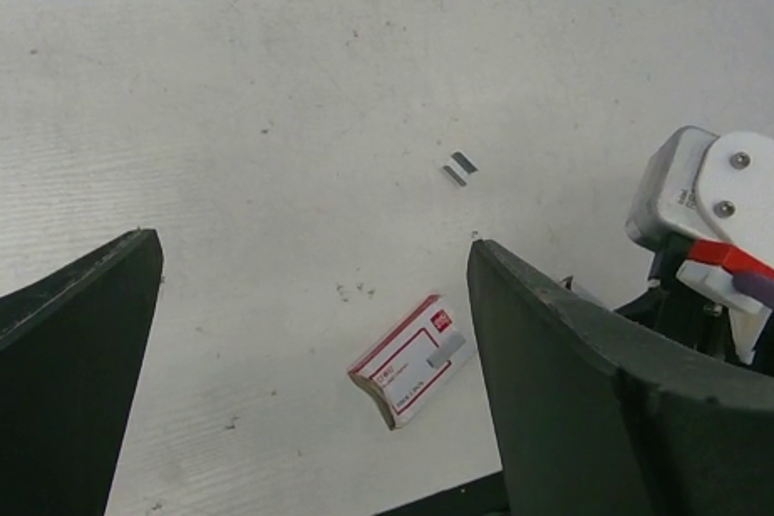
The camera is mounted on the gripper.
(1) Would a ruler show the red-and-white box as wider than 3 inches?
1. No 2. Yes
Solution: 1
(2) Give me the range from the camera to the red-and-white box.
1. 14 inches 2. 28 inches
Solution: 1
